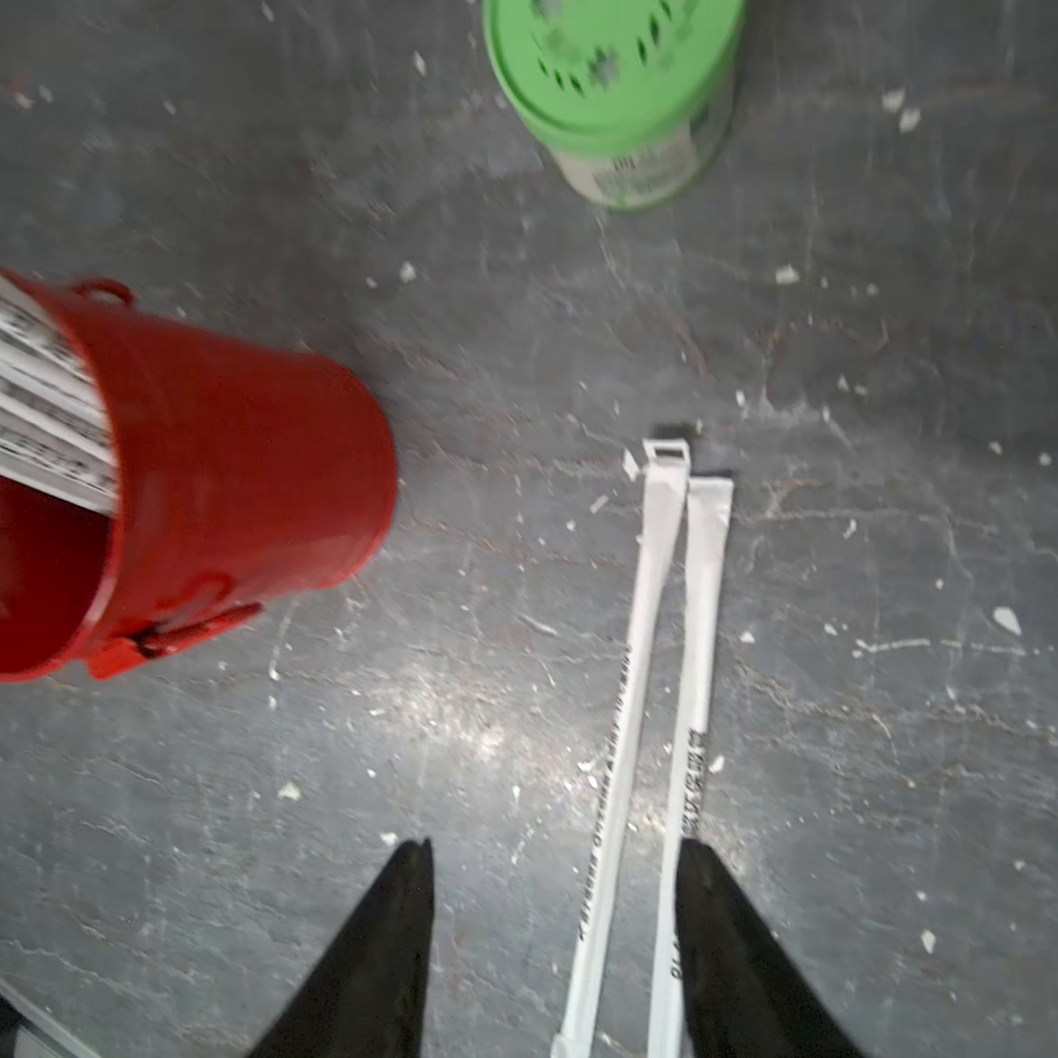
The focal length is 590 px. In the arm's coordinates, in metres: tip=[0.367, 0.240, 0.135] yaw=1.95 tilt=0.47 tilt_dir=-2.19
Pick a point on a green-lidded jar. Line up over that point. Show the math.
Green-lidded jar: pixel (612, 71)
Going straight down, the gripper lands at: (654, 655)
Gap right in the image ≈ -0.007 m
Gap up in the image ≈ 0.157 m
Image right, in the arm's axes = (cos(yaw), sin(yaw)) = (cos(1.95), sin(1.95)) = (-0.370, 0.929)
Image up, in the arm's axes = (-sin(yaw), cos(yaw)) = (-0.929, -0.370)
Move = gap right × image right + gap up × image up = -0.007 × (-0.370, 0.929) + 0.157 × (-0.929, -0.370) = (-0.143, -0.065) m
New position = tip + move = (0.367, 0.240) + (-0.143, -0.065) = (0.224, 0.175) m
Distance to move = √((-0.143)² + (-0.065)²) = 0.157 m
Lined up before moving (within 0.02 m)? 0.157 ≥ 0.02, so no
